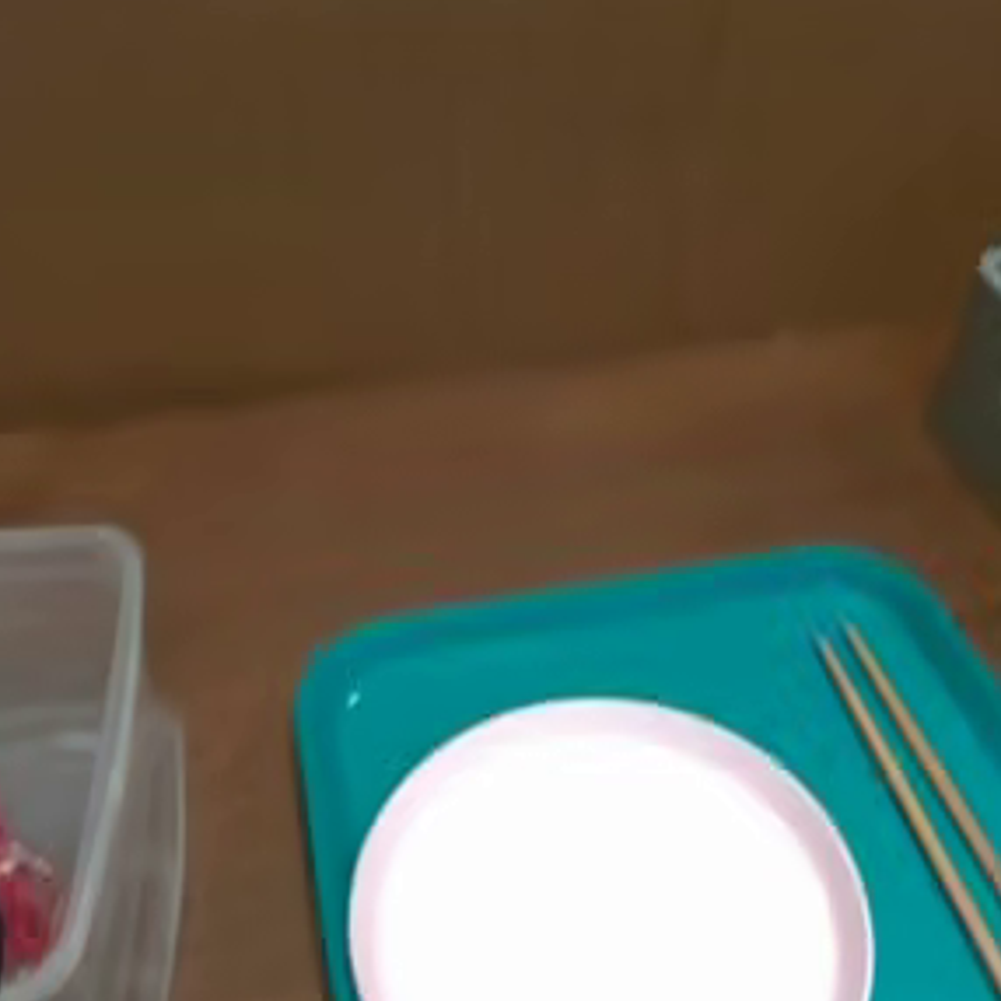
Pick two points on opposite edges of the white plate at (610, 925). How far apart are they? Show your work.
Physical size ≈ 18.4 cm
Edges: (351, 917), (866, 917)
Apparent size = 866 - 351 = 515 px
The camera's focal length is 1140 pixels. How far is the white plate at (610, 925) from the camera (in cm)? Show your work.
Distance = focal length * physical size / apparent size = 1140 * 18.4 / 515 = 40.7 cm
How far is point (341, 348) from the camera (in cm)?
66.9
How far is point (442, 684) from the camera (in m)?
0.506
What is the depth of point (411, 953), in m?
0.404
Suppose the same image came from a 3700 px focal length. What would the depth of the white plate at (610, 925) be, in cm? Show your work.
Distance = focal length * physical size / apparent size = 3700 * 18.4 / 515 = 132.2 cm
